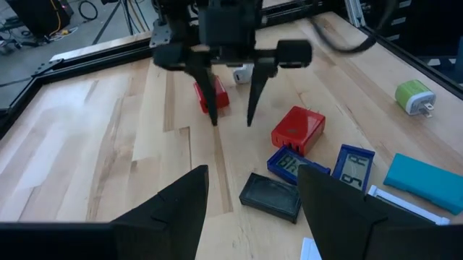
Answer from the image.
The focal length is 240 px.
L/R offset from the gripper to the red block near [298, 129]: Right by 6.8 cm
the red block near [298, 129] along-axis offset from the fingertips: 17.2 cm
